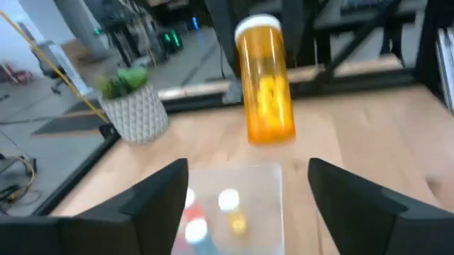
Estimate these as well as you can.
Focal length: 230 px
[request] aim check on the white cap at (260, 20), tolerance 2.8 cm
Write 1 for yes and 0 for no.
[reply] 0
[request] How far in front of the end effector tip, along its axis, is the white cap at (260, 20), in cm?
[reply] 2.9
